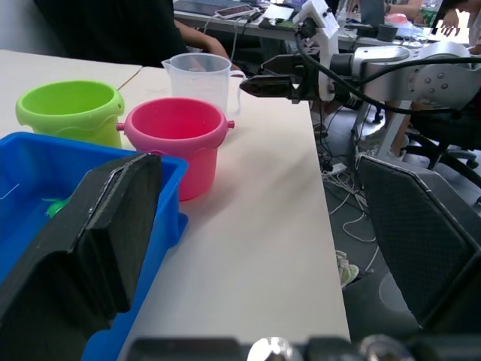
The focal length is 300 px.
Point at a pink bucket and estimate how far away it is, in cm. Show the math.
Position in the image: (186, 128)
Endpoints: (152, 100), (215, 170)
Size in the image = √((215 - 152)² + (170 - 100)²) = 94 px
Actual size ≈ 11.1 cm
Depth = focal length × actual size / size in the image = 300 × 11.1 / 94 = 35.4 cm
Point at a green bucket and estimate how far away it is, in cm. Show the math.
Position in the image: (91, 114)
Endpoints: (19, 98), (116, 116)
Size in the image = √((116 - 19)² + (116 - 98)²) = 99 px
Actual size ≈ 10.5 cm
Depth = focal length × actual size / size in the image = 300 × 10.5 / 99 = 31.8 cm
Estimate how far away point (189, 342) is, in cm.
4.3
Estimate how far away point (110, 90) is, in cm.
36.0
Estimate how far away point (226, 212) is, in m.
0.330
